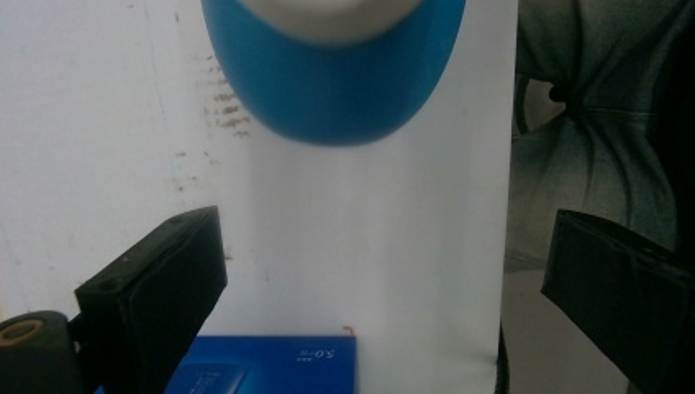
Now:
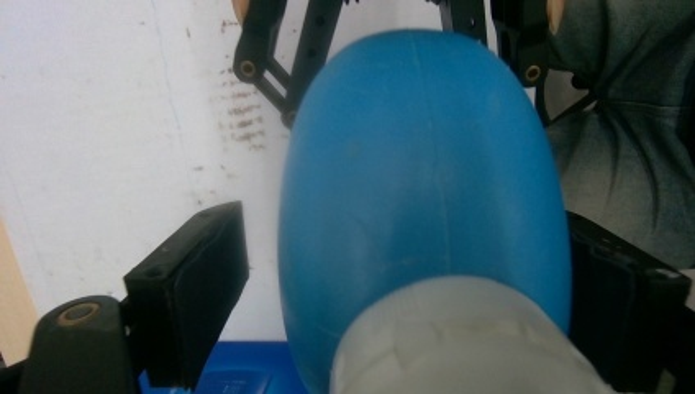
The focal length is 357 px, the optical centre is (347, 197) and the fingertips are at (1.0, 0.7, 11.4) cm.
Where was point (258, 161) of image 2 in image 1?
[242, 148]
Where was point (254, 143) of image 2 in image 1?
[239, 130]
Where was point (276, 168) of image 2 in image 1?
[260, 155]
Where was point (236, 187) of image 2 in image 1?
[220, 174]
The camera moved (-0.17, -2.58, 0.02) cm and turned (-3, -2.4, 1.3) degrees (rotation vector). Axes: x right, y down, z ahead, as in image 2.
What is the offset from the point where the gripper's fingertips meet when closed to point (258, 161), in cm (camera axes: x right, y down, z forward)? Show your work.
Match in image 1: (242, 148)
Lens distortion: small
Without the rotation = (242, 148) rotated by (3, 2.4, -1.3) degrees = (256, 132)
Disparity in y = 132 - 161 = -29 px
Pixels from centre = 132 - 197 = -65 px
Depth = (focal length * move down - pixels from centre * move ahead) / disparity = (357 * (-2.58) - (-65) * 0.02) / (-29) = (-921.06 - (-1.3)) / (-29) = -919.76 / (-29) = 31.7 cm
Right of the camera = (x - centre x) * depth / focal length = (258 - 347) * 31.7 / 357 = -7.9 cm
Down from the camera = (y - centre y) * depth / focal length = (161 - 197) * 31.7 / 357 = -3.2 cm
From the fingertips = (right, down, depth) - fingertips = (-7.9, -3.2, 31.7) - (1.0, 0.7, 11.4) = (-8.9, -3.9, 20.3) cm
If I closed now, would that point be between the fingertips? no
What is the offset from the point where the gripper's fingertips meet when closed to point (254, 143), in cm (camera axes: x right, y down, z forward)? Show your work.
Match in image 1: (239, 130)
Lens distortion: small
Without the rotation = (239, 130) rotated by (3, 2.4, -1.3) degrees = (252, 114)
Disparity in y = 114 - 143 = -29 px
Pixels from centre = 114 - 197 = -83 px
Depth = (focal length * move down - pixels from centre * move ahead) / disparity = (357 * (-2.58) - (-83) * 0.02) / (-29) = (-921.06 - (-1.66)) / (-29) = -919.4 / (-29) = 31.7 cm
Right of the camera = (x - centre x) * depth / focal length = (254 - 347) * 31.7 / 357 = -8.3 cm
Down from the camera = (y - centre y) * depth / focal length = (143 - 197) * 31.7 / 357 = -4.8 cm
From the fingertips = (right, down, depth) - fingertips = (-8.3, -4.8, 31.7) - (1.0, 0.7, 11.4) = (-9.3, -5.5, 20.3) cm
If I closed now, would that point be between the fingertips? no
